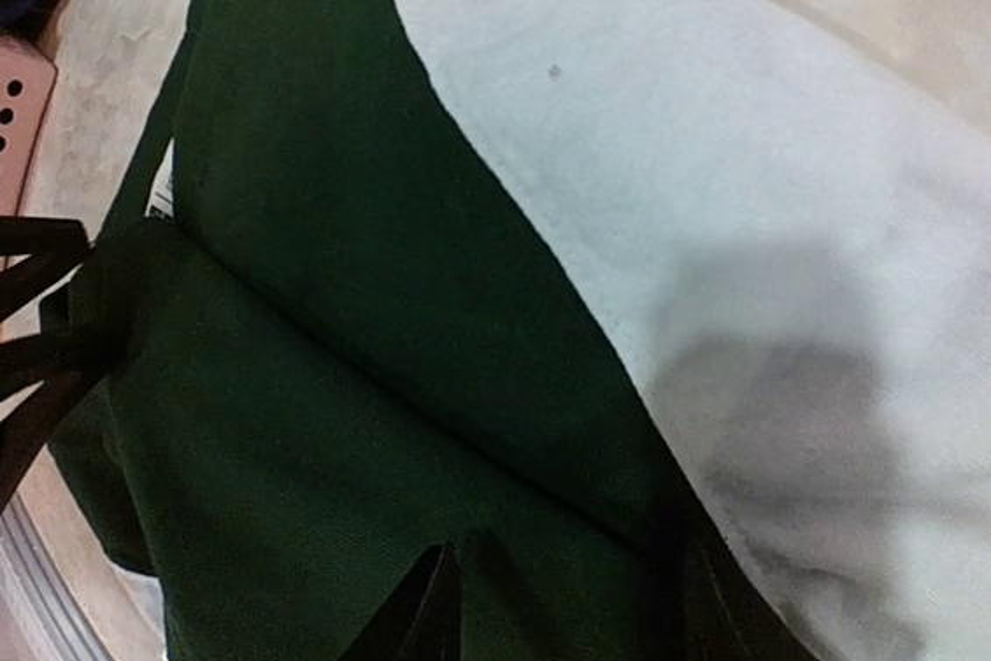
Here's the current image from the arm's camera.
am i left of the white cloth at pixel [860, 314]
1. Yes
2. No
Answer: 1
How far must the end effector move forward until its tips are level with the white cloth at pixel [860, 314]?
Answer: 0.8 cm
